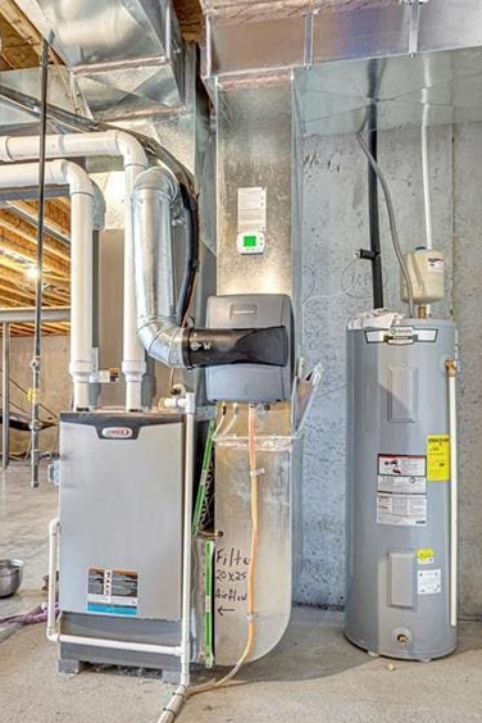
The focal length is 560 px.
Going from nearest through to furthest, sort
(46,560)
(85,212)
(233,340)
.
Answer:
1. (233,340)
2. (85,212)
3. (46,560)

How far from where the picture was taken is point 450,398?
2.35 metres

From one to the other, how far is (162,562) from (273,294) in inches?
43.5

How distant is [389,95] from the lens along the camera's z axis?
8.38 feet

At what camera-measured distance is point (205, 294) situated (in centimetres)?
293

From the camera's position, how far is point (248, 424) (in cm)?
223

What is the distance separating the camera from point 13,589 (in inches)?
124

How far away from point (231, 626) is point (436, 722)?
78 centimetres

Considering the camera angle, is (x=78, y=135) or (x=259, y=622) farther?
(x=78, y=135)

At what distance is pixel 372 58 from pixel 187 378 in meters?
1.50

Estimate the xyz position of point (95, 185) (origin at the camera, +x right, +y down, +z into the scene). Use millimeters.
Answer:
(-718, -865, 2820)

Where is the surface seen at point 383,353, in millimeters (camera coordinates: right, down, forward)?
(601, -33, 2378)

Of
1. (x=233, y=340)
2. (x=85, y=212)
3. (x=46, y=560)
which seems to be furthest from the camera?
(x=46, y=560)

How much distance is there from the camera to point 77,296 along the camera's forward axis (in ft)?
8.14

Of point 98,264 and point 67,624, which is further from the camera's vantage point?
point 98,264

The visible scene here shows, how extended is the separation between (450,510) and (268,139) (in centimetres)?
172

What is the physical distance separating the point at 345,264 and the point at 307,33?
1101 millimetres

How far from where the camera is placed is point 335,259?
9.73 ft

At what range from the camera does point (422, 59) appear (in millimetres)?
2242

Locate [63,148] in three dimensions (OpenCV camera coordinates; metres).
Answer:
(-0.78, -0.93, 2.52)

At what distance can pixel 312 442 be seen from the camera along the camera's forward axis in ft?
9.57

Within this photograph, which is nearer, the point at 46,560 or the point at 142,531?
the point at 142,531

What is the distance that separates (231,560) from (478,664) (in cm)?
111
